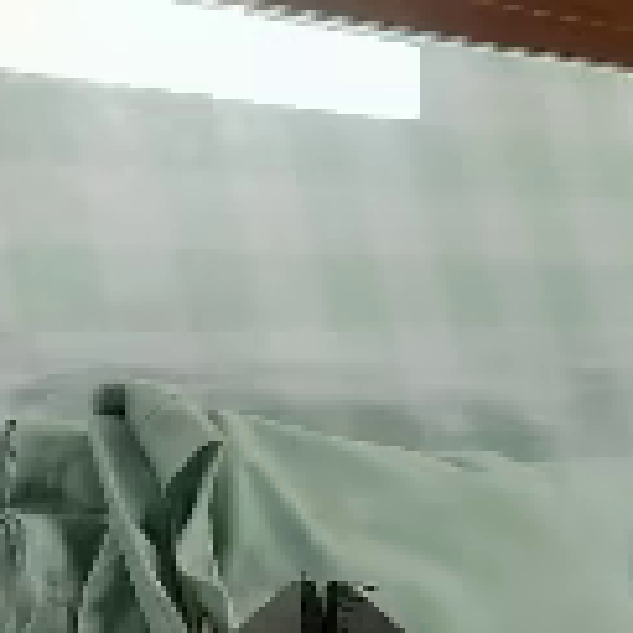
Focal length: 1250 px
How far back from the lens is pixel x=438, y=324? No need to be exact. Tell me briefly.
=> Around 64 centimeters.
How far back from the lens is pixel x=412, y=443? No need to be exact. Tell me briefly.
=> Around 60 centimeters.
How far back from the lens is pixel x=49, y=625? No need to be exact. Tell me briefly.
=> Around 46 centimeters.
